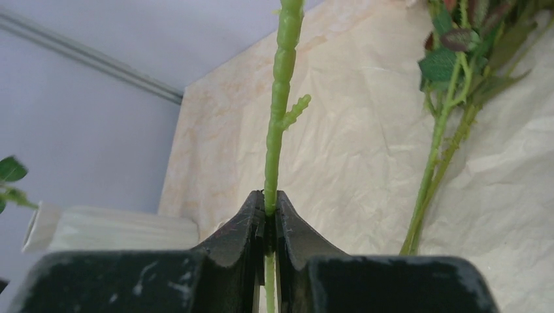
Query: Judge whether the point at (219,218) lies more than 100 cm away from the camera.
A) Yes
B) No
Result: B) No
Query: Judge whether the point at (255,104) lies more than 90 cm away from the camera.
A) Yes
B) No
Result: B) No
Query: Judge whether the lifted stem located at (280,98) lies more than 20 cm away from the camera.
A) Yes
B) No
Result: B) No
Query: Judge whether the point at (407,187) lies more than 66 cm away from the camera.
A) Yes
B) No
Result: B) No
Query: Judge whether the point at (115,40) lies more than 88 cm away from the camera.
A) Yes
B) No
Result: B) No
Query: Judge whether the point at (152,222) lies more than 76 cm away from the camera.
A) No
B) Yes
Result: A) No
